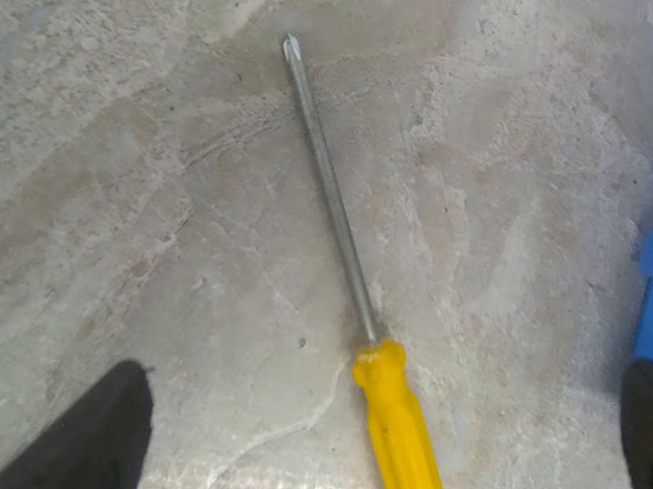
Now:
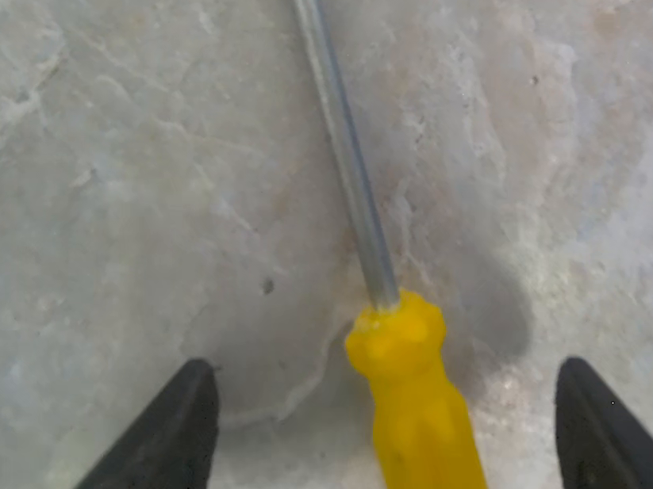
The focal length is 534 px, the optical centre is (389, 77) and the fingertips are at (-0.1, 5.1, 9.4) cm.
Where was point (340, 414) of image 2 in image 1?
[344, 421]
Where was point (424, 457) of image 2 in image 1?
[400, 432]
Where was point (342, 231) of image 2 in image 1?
[344, 305]
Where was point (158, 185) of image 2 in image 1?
[241, 285]
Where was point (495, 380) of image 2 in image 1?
[432, 390]
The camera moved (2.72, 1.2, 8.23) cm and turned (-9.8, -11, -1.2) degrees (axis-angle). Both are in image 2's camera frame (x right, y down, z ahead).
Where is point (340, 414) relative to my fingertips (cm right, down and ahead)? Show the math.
Match in image 1: (344, 421)
Lens distortion: small, but non-square pixels can throw off triangulation
Depth by eye ≈ 10.2 cm
Right of the camera ≈ -0.9 cm
Down from the camera ≈ 6.0 cm
From the fingertips = (right, down, depth) − fingertips = (-0.9, 6.0, 10.2) − (-0.1, 5.1, 9.4) = (-0.8, 0.9, 0.8) cm
Between the fingers? maybe
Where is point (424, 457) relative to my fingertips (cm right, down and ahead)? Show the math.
Match in image 1: (400, 432)
Lens distortion: small, but non-square pixels can throw off triangulation
Depth by eye ≈ 9.1 cm
Right of the camera ≈ 0.6 cm
Down from the camera ≈ 6.0 cm
From the fingertips = (right, down, depth) − fingertips = (0.6, 6.0, 9.1) − (-0.1, 5.1, 9.4) = (0.7, 0.9, -0.3) cm
Between the fingers? yes
